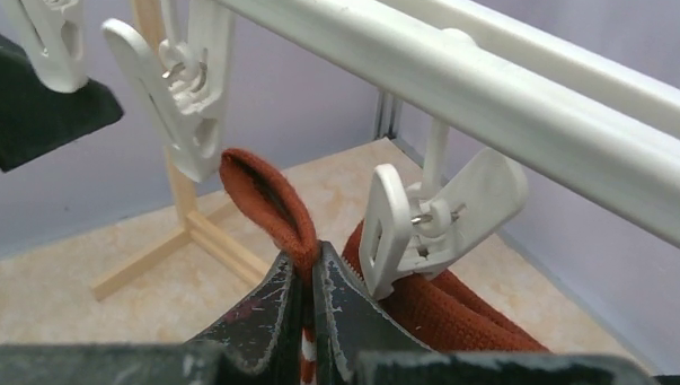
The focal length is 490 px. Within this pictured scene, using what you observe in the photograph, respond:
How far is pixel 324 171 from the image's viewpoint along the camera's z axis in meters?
0.744

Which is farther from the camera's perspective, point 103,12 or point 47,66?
point 103,12

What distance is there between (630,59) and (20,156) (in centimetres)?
52.1

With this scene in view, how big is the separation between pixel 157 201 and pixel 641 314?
635 mm

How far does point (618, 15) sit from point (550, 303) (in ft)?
1.060

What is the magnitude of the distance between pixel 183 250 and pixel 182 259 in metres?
0.014

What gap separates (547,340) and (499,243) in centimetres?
14.6

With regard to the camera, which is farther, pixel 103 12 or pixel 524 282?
pixel 524 282

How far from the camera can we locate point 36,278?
0.554m

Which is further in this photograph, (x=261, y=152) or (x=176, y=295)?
(x=261, y=152)

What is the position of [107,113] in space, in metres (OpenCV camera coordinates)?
(-0.089, -0.030, 0.183)

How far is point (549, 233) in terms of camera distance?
62.6 cm

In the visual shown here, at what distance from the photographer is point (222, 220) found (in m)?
0.641

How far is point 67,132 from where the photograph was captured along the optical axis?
0.188 meters

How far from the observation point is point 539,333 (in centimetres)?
55.1

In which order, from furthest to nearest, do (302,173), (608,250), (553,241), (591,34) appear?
(302,173), (553,241), (608,250), (591,34)

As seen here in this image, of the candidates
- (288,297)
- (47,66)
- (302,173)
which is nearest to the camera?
(288,297)

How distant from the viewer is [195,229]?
602 millimetres

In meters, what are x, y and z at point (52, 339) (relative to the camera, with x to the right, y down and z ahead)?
(-0.302, 0.154, 0.500)

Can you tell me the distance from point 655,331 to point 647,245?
9.7cm

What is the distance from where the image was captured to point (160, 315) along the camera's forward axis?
0.532 meters

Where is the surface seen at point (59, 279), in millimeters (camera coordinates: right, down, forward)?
(-328, 101, 557)

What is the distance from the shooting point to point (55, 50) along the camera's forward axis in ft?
0.551
